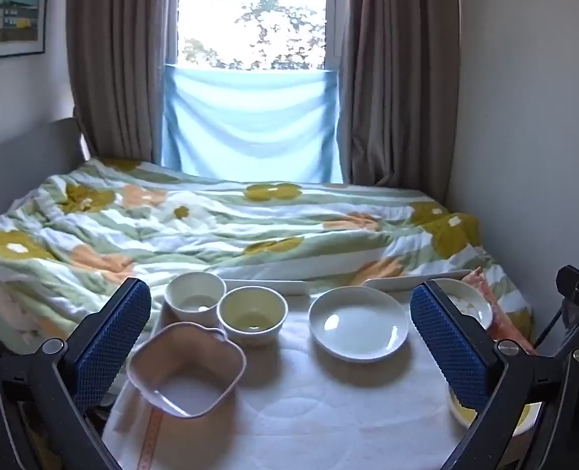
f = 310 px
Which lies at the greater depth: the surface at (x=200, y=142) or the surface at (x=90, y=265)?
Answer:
surface at (x=200, y=142)
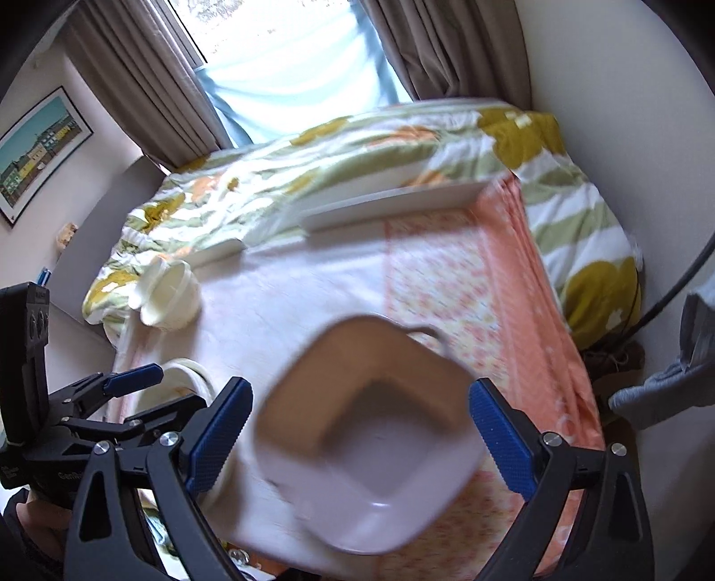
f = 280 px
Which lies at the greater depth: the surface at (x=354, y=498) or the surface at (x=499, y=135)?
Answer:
surface at (x=499, y=135)
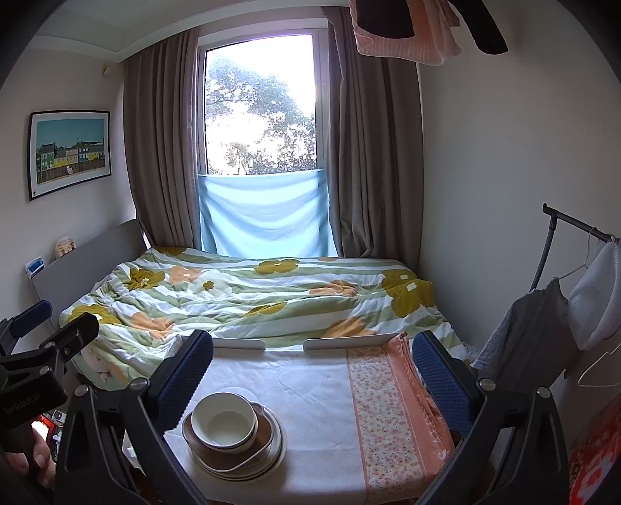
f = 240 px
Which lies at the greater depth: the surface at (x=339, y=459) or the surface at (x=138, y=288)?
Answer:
surface at (x=138, y=288)
